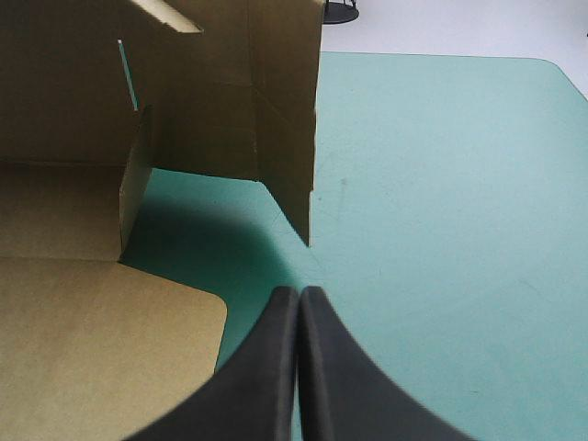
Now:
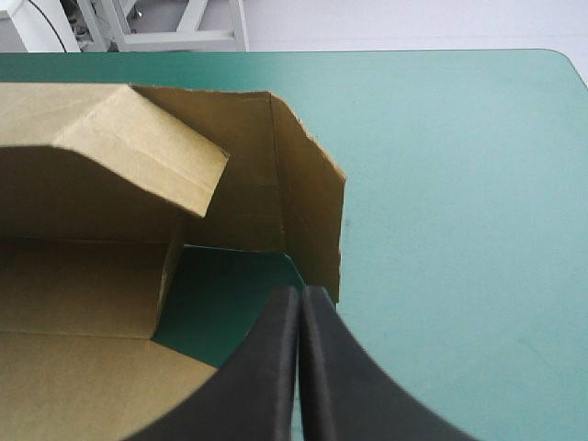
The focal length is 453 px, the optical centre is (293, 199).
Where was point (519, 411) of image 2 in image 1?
[522, 341]
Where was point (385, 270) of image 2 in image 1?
[381, 220]
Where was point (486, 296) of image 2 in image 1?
[484, 243]
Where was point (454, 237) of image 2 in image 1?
[450, 196]
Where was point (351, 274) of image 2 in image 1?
[347, 222]
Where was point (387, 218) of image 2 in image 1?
[383, 179]
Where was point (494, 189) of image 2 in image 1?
[489, 160]
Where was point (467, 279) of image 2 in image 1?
[464, 229]
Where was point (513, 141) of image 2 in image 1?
[506, 125]
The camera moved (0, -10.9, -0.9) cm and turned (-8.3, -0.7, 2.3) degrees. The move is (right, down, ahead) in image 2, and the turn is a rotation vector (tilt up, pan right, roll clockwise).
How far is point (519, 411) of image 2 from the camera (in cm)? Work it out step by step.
In image 1: (522, 341)
Lens distortion: small
Corrected for the turn = (522, 341) rotated by (8.3, 0.7, -2.3) degrees = (526, 263)
Shift in y = 263 - 411 = -148 px
Pixels from centre = 263 - 199 = 64 px
Depth = (focal length × move down - pixels from centre × move ahead) / shift = (453 × (-10.9) - 64 × (-0.9)) / (-148) = (-4937.7 - (-57.6)) / (-148) = -4880.1 / (-148) = 33.0 cm
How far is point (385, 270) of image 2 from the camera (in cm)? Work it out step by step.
In image 1: (381, 220)
Lens distortion: small
Corrected for the turn = (381, 220) rotated by (8.3, 0.7, -2.3) degrees = (387, 151)
Shift in y = 151 - 270 = -119 px
Pixels from centre = 151 - 199 = -48 px
Depth = (focal length × move down - pixels from centre × move ahead) / shift = (453 × (-10.9) - (-48) × (-0.9)) / (-119) = (-4937.7 - 43.2) / (-119) = -4980.9 / (-119) = 41.9 cm
